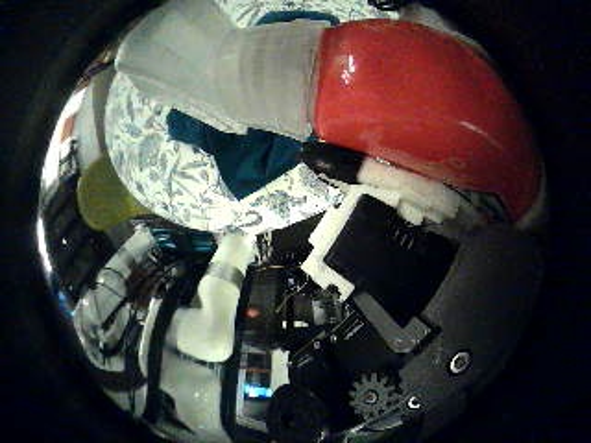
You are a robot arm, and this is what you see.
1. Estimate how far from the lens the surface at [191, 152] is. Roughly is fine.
That's 233 mm.
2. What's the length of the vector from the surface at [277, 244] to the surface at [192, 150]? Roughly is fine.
It comes to 1241 mm.
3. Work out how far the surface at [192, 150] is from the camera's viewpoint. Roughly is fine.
231 mm, roughly.
